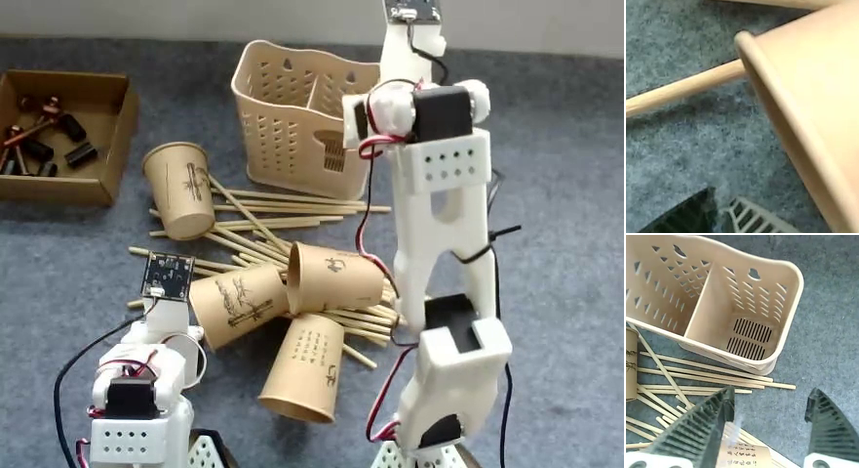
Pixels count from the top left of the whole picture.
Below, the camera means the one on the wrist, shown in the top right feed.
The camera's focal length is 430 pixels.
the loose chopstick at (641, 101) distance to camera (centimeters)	13.5
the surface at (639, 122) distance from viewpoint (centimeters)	14.2
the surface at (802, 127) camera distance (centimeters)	6.6
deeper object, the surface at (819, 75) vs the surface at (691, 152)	surface at (691, 152)
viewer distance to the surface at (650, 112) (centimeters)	14.2
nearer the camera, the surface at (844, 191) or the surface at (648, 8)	surface at (844, 191)
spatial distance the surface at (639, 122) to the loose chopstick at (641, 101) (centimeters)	1.0
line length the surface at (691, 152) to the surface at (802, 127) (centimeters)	7.8
